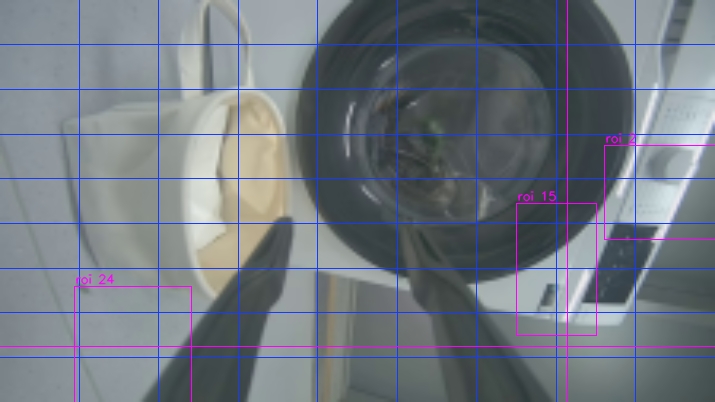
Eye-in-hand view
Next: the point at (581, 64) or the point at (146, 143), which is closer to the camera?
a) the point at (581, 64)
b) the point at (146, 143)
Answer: b) the point at (146, 143)
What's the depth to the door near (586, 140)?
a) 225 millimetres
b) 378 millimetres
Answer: b) 378 millimetres
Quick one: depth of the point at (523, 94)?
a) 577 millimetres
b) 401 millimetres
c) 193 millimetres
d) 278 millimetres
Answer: b) 401 millimetres
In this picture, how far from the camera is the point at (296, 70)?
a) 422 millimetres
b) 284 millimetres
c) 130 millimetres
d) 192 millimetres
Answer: a) 422 millimetres
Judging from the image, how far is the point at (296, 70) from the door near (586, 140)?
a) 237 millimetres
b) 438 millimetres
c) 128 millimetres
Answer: b) 438 millimetres
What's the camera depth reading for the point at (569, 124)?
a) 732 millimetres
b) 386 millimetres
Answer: b) 386 millimetres
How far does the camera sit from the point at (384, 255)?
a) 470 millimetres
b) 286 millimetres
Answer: a) 470 millimetres
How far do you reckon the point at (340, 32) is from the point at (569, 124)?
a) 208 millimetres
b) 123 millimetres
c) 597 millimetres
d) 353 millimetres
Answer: d) 353 millimetres
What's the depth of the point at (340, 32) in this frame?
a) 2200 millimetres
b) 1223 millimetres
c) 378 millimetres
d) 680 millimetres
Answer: c) 378 millimetres
